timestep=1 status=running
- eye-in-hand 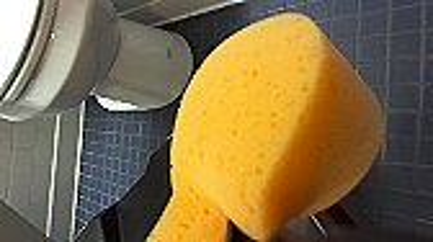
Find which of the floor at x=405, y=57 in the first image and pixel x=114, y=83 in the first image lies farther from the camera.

Pixel x=114, y=83 in the first image.

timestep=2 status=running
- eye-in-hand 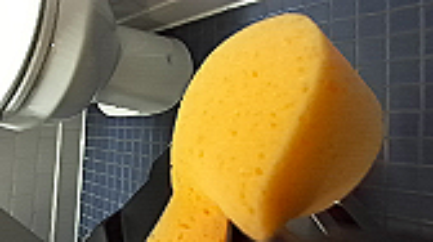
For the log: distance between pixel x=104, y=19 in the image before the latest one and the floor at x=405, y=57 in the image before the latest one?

About 58.9cm.

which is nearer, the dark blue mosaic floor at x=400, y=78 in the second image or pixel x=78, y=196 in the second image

The dark blue mosaic floor at x=400, y=78 in the second image.

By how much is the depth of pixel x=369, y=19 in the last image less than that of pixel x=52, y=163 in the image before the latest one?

54.0cm.

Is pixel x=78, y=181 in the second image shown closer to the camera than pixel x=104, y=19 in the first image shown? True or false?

False.

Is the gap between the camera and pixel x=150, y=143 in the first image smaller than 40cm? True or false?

False.

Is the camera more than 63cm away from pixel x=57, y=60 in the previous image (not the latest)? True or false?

False.

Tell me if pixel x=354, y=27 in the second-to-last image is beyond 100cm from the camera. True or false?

False.

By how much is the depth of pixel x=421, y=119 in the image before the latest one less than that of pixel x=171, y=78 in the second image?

25.9cm.

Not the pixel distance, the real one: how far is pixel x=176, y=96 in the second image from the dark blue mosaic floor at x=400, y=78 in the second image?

About 56.3cm.

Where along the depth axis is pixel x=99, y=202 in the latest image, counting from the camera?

About 98.9cm.

